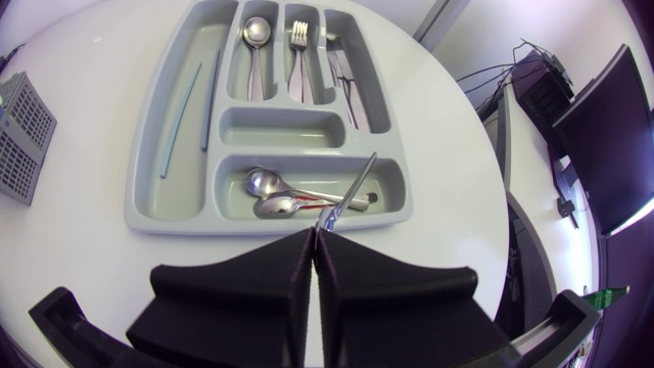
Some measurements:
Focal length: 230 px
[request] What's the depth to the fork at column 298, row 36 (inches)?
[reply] ~12.8 in
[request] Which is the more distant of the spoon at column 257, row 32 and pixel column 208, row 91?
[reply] the spoon at column 257, row 32
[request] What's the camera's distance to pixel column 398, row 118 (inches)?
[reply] ~13.1 in
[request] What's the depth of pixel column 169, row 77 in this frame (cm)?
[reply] ~24.8 cm
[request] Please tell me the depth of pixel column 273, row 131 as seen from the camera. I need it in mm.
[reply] ~244 mm
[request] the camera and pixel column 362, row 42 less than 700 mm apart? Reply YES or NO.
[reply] YES
